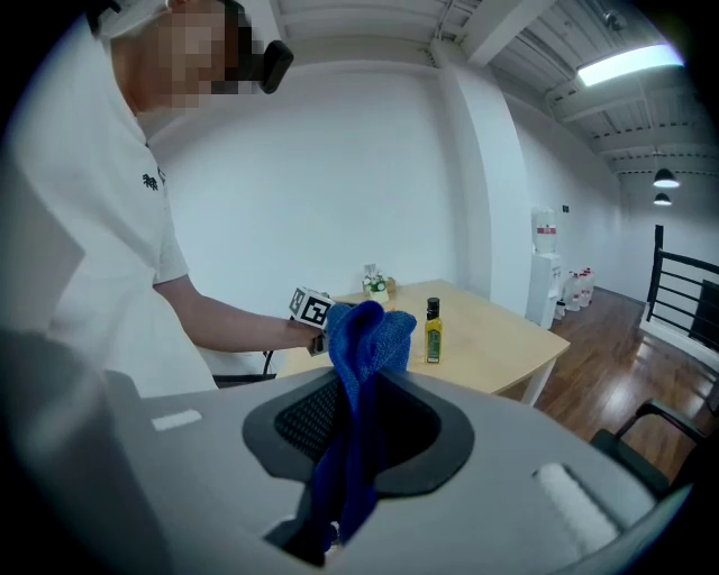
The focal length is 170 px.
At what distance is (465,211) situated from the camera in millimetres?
1193

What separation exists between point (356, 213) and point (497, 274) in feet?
3.72

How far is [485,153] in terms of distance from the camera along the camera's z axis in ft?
2.83

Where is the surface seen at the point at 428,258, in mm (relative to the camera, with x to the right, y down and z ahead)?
(520, -194, 1258)

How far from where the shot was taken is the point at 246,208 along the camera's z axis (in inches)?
40.95

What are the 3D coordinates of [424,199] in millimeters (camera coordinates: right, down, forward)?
(465, -630, 1146)

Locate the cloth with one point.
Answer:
[360, 383]

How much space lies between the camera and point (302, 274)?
1198 mm

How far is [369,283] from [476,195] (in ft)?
3.43

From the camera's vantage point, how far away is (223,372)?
1.40 meters

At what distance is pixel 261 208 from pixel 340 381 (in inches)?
52.62

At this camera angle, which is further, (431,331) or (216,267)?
(216,267)

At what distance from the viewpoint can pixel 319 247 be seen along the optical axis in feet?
3.82

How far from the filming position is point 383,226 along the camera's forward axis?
3.841ft

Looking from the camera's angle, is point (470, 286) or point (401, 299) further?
point (470, 286)

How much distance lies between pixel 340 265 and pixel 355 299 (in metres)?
0.27

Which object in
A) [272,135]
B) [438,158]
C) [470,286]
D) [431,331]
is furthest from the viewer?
[470,286]

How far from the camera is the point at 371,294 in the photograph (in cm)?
100.4
